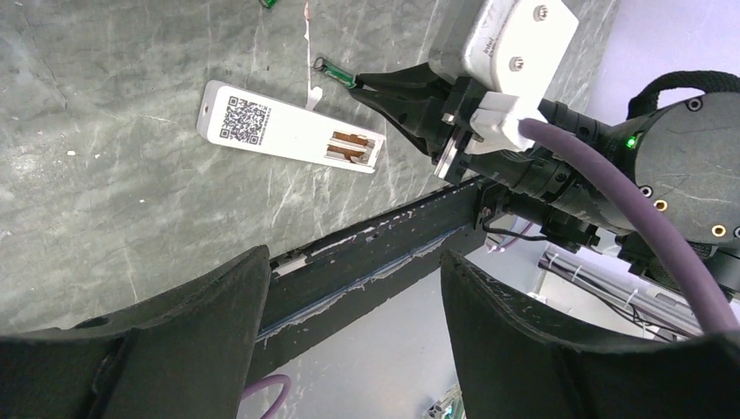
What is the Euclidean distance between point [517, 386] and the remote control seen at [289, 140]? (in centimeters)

about 21.9 centimeters

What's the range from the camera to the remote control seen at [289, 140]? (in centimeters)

about 25.7 centimeters

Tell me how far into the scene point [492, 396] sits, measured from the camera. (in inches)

about 3.4 inches

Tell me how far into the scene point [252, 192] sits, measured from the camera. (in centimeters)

about 27.8 centimeters

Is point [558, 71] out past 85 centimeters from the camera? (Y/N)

N

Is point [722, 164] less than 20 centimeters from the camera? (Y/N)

Y

